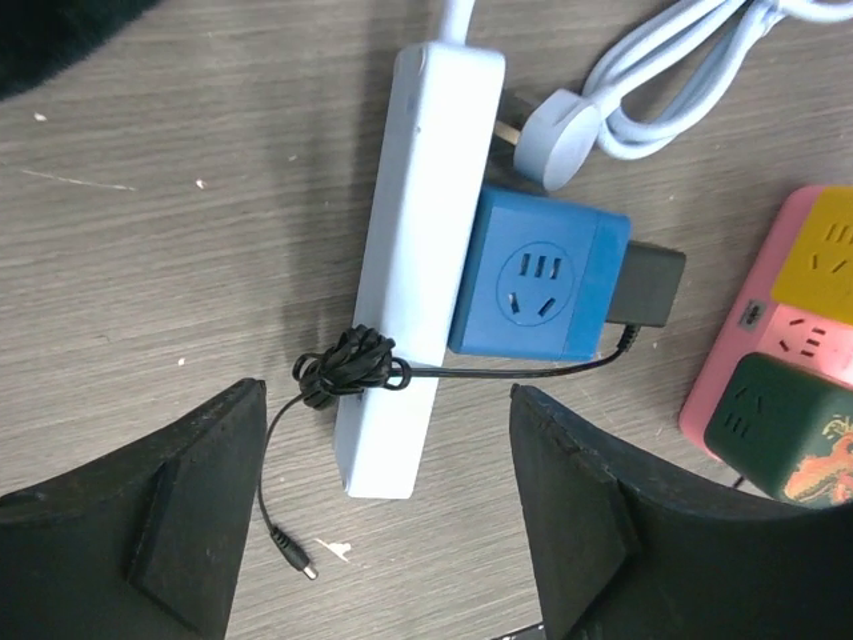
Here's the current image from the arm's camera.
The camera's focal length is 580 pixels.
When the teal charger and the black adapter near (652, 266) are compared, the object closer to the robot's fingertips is the teal charger.
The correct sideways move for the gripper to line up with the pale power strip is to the right.
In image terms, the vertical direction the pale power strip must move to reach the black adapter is down.
